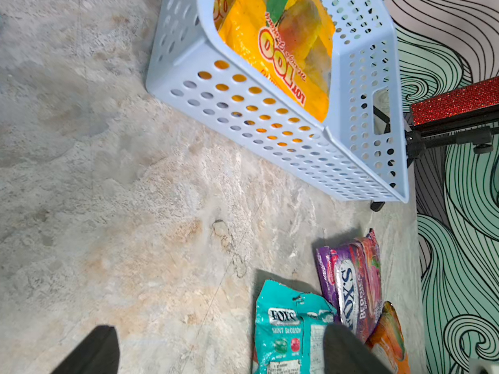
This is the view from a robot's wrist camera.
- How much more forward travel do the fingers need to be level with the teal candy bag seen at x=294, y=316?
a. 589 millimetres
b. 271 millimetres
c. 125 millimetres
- c.
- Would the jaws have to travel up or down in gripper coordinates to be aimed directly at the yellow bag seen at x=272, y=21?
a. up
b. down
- a.
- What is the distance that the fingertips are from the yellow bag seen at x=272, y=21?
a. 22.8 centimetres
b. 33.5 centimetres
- a.
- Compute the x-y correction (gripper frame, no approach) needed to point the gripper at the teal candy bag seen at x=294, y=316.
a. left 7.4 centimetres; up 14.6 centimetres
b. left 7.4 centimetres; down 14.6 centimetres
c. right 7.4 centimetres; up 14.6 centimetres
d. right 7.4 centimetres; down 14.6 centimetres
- d.
